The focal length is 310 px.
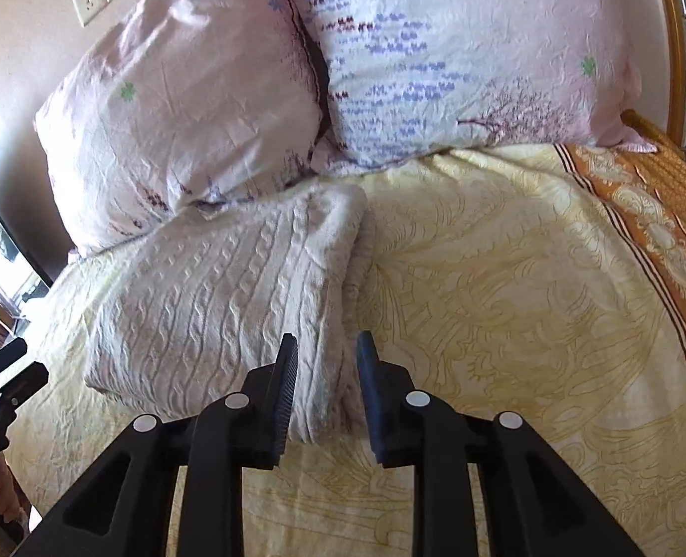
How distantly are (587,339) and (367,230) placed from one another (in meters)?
0.184

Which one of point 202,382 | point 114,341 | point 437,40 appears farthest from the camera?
point 437,40

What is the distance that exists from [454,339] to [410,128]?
0.239m

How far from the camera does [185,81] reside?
259mm

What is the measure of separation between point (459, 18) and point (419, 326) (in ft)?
0.933

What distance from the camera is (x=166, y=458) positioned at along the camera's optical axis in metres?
0.060

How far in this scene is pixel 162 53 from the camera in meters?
0.234

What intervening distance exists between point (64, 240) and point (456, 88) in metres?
0.929

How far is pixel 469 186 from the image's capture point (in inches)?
11.21

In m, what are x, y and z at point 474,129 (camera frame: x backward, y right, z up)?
(-0.288, 0.148, 0.161)

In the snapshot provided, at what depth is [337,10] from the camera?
0.237m

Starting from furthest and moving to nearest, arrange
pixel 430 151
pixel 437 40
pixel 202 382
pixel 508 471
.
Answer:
pixel 430 151
pixel 437 40
pixel 202 382
pixel 508 471

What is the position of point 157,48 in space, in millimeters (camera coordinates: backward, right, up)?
(-230, -211, 265)

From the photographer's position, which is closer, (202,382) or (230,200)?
(202,382)

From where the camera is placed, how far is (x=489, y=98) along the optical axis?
252 millimetres

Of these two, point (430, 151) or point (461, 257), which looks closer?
point (461, 257)

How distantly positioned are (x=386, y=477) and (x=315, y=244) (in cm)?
14.2

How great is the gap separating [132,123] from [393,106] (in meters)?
0.312

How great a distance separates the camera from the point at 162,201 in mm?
367

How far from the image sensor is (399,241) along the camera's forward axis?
257 mm

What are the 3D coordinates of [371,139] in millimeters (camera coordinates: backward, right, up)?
(-330, 34, 160)

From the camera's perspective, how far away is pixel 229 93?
0.281 metres

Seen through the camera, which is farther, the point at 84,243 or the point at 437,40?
the point at 84,243
